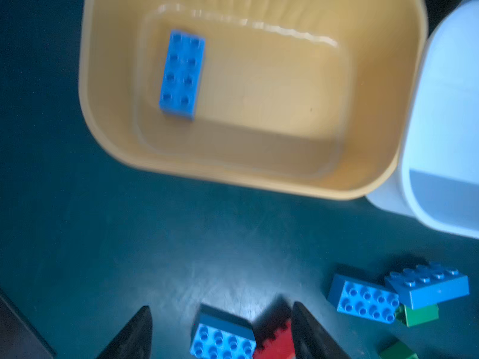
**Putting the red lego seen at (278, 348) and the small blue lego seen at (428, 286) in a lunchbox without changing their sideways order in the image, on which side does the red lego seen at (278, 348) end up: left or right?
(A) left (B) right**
A

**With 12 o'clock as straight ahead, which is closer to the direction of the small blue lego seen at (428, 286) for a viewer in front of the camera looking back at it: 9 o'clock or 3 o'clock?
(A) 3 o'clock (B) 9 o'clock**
B

